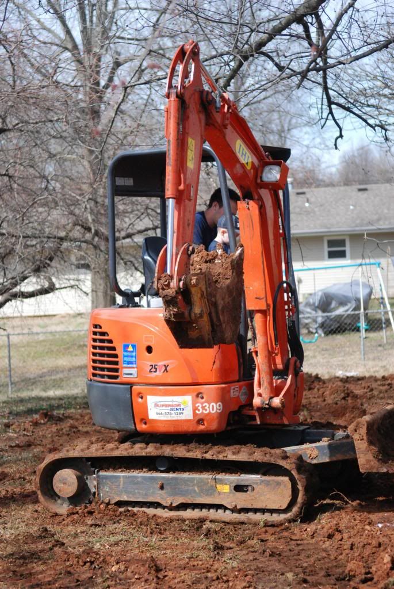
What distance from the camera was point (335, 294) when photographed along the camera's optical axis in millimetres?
42320

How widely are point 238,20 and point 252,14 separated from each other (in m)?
0.27

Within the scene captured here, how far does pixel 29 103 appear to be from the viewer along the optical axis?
1807 cm

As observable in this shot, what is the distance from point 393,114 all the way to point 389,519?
7.02 m

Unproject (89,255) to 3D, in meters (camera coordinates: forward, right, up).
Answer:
(22.09, -1.63, 0.60)

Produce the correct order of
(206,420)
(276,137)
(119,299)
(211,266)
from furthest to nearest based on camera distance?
(119,299), (276,137), (206,420), (211,266)

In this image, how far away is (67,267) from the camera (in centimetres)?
2130

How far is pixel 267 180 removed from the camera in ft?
38.2

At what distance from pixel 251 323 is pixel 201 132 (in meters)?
2.13

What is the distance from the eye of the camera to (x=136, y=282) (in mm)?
26224

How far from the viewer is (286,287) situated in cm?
1204

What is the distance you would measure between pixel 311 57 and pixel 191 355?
4748 mm

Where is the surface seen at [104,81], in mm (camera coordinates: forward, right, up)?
(19976, -1262, 2922)

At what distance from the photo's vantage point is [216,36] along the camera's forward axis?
1502 cm

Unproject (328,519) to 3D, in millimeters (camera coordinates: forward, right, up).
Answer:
(10962, 987, -1690)

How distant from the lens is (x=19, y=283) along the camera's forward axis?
19243 millimetres

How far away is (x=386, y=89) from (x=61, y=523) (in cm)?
698

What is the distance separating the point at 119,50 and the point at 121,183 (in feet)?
22.2

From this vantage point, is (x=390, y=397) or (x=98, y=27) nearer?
(x=98, y=27)

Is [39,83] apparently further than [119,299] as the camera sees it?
No

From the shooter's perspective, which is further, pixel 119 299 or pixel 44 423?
pixel 119 299

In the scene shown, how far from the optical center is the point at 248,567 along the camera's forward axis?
9115mm

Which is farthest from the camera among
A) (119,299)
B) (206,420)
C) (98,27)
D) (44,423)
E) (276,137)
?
(119,299)
